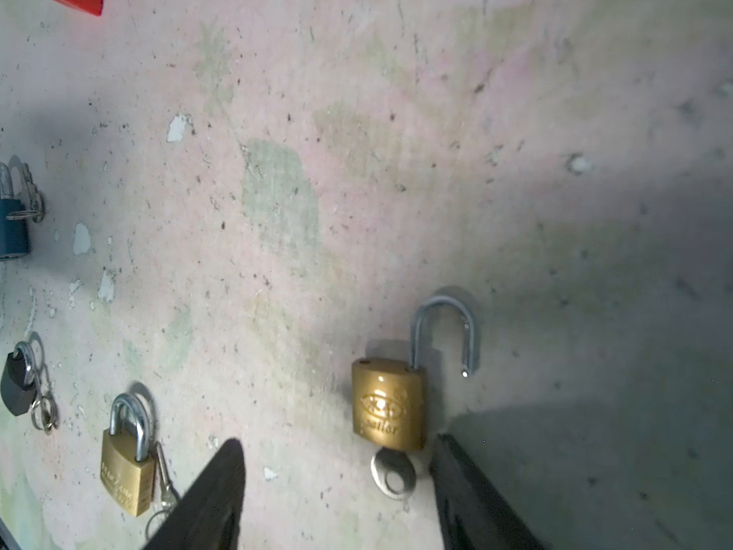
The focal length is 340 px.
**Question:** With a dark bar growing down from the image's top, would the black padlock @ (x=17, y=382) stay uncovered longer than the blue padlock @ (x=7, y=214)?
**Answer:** yes

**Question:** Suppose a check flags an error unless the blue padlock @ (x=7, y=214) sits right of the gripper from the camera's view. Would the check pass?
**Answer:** no

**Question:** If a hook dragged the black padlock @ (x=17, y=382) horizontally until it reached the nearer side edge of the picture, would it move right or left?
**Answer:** left

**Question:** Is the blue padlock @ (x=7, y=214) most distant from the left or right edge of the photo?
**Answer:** right

